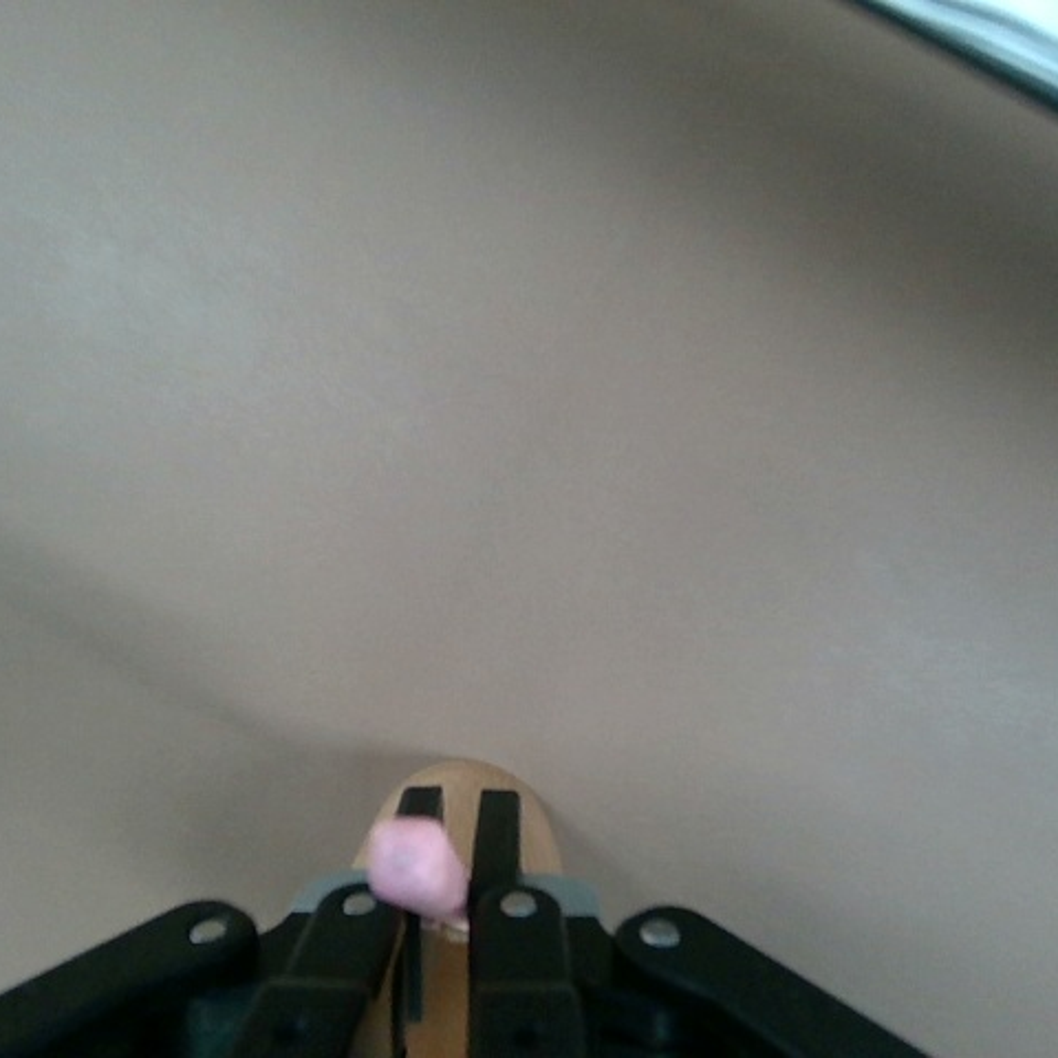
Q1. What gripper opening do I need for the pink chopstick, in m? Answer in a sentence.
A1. Edge to edge, the pink chopstick spans 0.015 m.

